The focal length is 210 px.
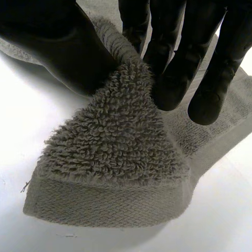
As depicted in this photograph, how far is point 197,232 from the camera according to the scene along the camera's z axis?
162 millimetres

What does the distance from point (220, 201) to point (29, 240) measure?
0.511 ft

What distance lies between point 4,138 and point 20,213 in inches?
2.28

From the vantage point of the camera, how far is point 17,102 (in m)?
0.181

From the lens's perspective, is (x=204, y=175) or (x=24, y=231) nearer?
(x=24, y=231)

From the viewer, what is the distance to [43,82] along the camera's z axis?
19.7 cm

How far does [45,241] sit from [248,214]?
17.3cm

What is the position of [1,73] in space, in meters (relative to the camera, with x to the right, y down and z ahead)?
(-0.112, -0.047, 0.191)

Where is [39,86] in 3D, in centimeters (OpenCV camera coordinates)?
(-7.9, -3.6, 19.4)

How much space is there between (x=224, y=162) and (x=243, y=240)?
2.75 inches

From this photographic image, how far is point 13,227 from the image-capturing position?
5.31 inches

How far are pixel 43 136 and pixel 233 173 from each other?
7.23 inches

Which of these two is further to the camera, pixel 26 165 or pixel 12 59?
pixel 12 59

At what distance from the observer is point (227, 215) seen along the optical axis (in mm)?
178

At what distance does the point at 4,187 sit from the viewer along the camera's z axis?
14.6 centimetres

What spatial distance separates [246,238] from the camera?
17.1 cm

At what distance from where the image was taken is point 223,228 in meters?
0.170

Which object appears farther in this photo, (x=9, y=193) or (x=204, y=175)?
(x=204, y=175)

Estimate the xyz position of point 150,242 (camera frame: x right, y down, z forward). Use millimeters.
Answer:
(18, 84, 148)

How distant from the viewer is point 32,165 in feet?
0.517
